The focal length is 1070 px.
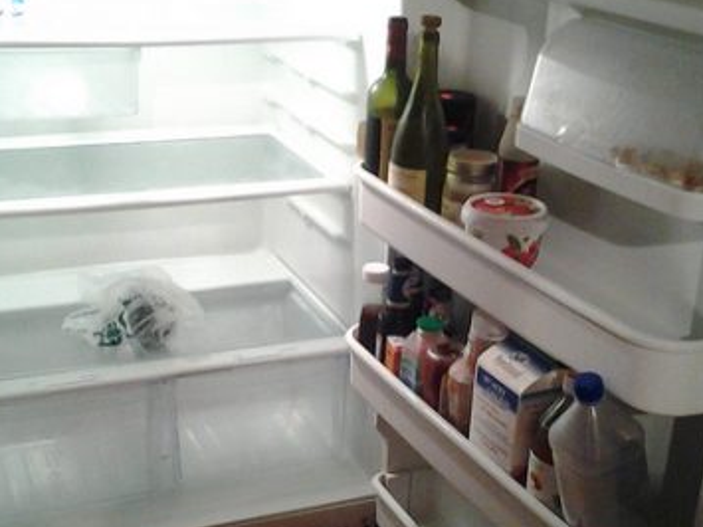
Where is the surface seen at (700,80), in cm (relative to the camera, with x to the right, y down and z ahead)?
(34, -18, 104)

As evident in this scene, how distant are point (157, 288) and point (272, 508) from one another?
44cm

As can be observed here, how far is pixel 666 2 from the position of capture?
1041 mm

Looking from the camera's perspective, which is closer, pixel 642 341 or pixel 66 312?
pixel 642 341

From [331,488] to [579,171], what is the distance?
3.25 ft

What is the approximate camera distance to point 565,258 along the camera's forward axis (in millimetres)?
1366

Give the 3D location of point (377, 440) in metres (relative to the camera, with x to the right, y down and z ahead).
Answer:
(0.05, 0.32, 1.92)

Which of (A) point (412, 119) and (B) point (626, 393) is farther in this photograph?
(A) point (412, 119)

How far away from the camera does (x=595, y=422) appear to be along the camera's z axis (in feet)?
3.91

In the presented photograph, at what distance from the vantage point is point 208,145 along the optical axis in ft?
6.64

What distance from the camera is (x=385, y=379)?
63.6 inches

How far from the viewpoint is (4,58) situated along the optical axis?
1714 mm

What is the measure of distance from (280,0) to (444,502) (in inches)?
37.0

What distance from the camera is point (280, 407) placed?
205cm

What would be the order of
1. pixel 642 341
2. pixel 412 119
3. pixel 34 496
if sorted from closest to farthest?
pixel 642 341
pixel 412 119
pixel 34 496

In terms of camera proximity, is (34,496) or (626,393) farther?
(34,496)

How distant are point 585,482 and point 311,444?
0.91 m

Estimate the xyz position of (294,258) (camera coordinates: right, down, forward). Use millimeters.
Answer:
(-120, -10, 2221)

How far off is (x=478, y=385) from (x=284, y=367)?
0.61 metres

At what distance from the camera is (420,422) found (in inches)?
60.2

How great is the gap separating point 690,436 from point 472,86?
0.60 metres

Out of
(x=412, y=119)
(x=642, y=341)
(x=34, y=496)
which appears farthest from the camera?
(x=34, y=496)

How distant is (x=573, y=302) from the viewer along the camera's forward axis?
116cm
